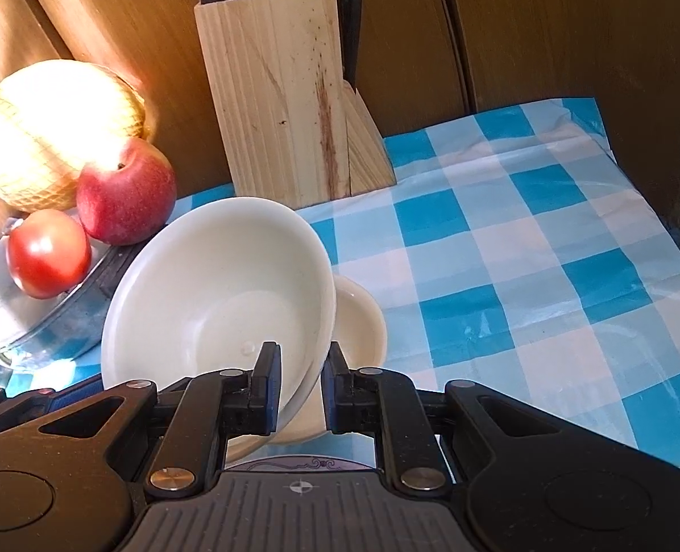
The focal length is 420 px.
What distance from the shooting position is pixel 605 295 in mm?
258

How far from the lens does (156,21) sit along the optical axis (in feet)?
1.065

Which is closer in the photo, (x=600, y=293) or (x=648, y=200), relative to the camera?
(x=600, y=293)

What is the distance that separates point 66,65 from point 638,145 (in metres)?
0.676

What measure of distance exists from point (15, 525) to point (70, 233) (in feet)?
0.952

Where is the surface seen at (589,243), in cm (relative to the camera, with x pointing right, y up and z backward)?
(19.6, 2.3, -29.0)

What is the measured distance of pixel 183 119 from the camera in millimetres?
413

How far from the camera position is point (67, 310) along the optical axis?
0.296 metres

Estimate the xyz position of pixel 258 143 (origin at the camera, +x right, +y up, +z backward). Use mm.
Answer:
(-71, 117, -358)

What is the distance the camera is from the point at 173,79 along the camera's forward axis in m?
0.375

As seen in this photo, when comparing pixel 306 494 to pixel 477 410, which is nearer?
pixel 306 494

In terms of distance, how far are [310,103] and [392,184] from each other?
4.46 inches

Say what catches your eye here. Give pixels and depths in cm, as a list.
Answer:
- tablecloth [529, 241]: 30.9 cm
- pot [34, 320]: 28.3 cm
- tilted white bowl [216, 292]: 18.2 cm

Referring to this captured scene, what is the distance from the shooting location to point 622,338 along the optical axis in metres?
0.234

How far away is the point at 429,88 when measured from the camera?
0.410 m

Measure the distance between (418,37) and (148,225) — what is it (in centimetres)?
30.7

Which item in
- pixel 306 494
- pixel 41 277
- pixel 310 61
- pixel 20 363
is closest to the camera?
pixel 306 494

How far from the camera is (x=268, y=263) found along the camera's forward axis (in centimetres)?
17.1
